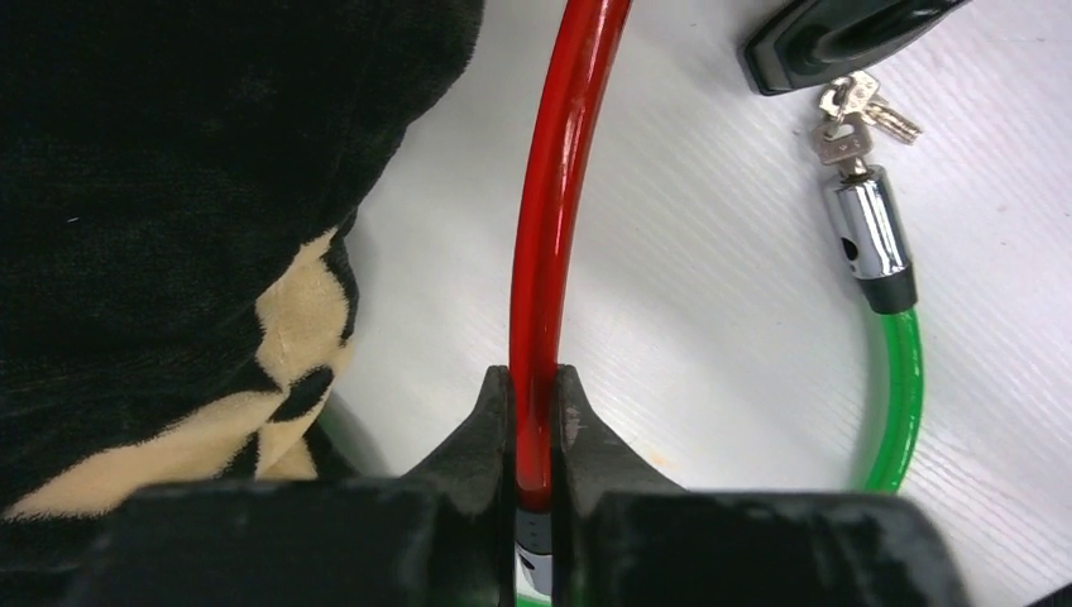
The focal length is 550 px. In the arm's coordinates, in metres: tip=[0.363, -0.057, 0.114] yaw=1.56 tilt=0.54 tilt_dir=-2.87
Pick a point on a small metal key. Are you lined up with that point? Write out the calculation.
Small metal key: at (869, 101)
Spot straight below the gripper: (576, 265)
Gap right in the image ~ 0.109 m
Gap up in the image ~ 0.069 m
Image right, in the arm's axes = (cos(yaw), sin(yaw)) = (cos(1.56), sin(1.56)) = (0.011, 1.000)
Image up, in the arm's axes = (-sin(yaw), cos(yaw)) = (-1.000, 0.011)
Move = gap right * image right + gap up * image up = 0.109 * (0.011, 1.000) + 0.069 * (-1.000, 0.011) = (-0.068, 0.110) m
Goal = tip + move = (0.363, -0.057) + (-0.068, 0.110) = (0.295, 0.053) m
Distance to move = sqrt((-0.068)**2 + 0.110**2) = 0.129 m
Lined up (within 0.02 m)? 0.129 >= 0.02, so no
